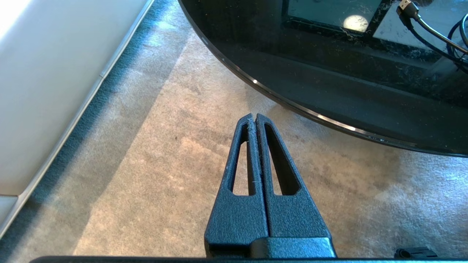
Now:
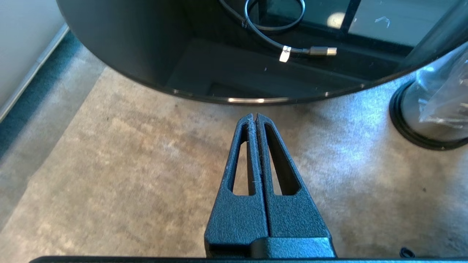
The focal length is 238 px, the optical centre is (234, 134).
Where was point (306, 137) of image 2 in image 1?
[409, 161]
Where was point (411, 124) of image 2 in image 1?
out of view
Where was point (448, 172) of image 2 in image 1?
out of view
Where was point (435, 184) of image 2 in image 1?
out of view
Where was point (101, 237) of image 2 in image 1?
out of view
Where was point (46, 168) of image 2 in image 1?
[110, 194]
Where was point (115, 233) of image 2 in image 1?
out of view
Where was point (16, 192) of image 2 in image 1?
[78, 220]
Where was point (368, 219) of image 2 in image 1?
out of view
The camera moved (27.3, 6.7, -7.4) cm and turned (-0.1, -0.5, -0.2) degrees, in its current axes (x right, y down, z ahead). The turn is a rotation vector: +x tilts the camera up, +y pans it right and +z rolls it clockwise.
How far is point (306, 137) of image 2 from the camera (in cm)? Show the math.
Same point in image 1: (409, 161)
Lens distortion: small
Without the rotation = (409, 161) rotated by (0.1, 0.5, 0.2) degrees = (412, 161)
Shift in x = 412 - 306 = 106 px
Pixels from centre = 412 - 234 = 178 px
Depth = (focal length * move right - pixels from centre * move ahead) / shift = (238 * 27.3 - 178 * (-7.4)) / 106 = (6497.4 - (-1317.2)) / 106 = 7814.6 / 106 = 73.7 cm
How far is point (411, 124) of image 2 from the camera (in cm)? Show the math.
Same point in image 1: out of view, so can't triangulate
Estimated depth ~ 64.5 cm
